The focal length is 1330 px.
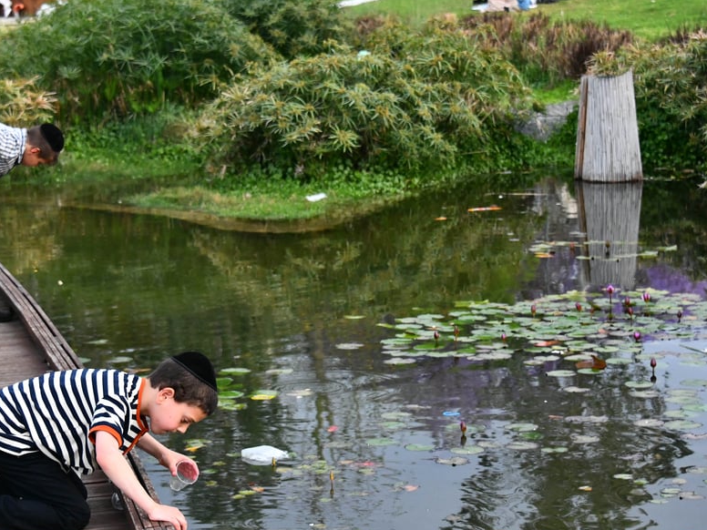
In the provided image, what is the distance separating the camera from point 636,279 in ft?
31.6

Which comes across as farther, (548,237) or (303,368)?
(548,237)

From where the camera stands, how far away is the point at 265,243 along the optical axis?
37.3 ft

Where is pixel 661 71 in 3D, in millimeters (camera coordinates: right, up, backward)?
(3495, 2194, -15046)

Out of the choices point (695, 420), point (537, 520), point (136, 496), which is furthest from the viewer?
point (695, 420)

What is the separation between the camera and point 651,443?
6.15 m

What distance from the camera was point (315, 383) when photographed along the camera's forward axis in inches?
283

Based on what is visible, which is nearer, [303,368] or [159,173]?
[303,368]

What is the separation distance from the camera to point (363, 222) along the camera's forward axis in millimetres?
12363

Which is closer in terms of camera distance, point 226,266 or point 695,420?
point 695,420

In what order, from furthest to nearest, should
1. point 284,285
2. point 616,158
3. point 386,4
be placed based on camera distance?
point 386,4
point 616,158
point 284,285

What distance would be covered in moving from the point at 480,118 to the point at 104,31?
4.87 m

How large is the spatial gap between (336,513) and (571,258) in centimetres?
539

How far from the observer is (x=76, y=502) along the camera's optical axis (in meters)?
4.40

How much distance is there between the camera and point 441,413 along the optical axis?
6.62m

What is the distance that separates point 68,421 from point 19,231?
27.0 ft

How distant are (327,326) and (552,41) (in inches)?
395

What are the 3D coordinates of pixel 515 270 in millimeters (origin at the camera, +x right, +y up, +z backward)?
(1221, -45, -10042)

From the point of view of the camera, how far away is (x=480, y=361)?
7.51 m

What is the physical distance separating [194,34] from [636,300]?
927 centimetres

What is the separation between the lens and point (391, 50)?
15647 millimetres

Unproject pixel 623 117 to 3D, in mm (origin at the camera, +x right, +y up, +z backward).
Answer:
(2814, 1542, -13836)

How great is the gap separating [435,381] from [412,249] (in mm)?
3972
